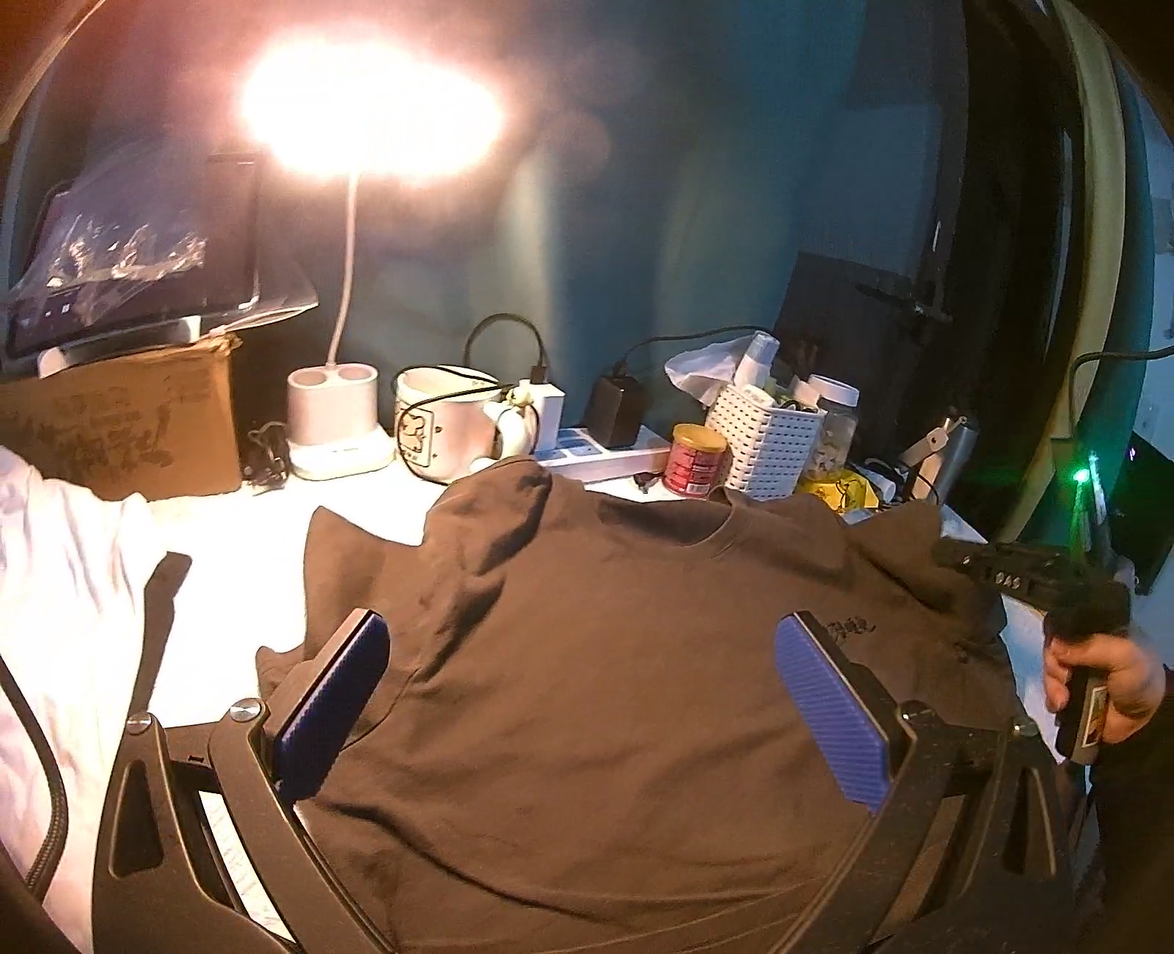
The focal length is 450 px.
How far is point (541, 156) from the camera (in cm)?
28.5
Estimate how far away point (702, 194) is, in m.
0.337
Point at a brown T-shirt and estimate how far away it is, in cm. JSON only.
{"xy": [580, 753], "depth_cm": 19.6}
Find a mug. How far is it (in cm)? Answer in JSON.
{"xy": [446, 439], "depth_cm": 37.3}
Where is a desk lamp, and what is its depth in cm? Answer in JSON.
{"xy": [430, 130], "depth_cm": 24.1}
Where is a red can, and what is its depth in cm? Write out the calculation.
Pixel: (695, 459)
Edge pixels: (669, 455), (719, 466)
Apparent size = sqrt((719 - 669)**2 + (466 - 455)**2) = 51 px
Real size ~ 5.3 cm
Depth = focal length * real size / apparent size = 450 * 5.3 / 51 = 46.8 cm
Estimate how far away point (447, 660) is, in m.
0.220
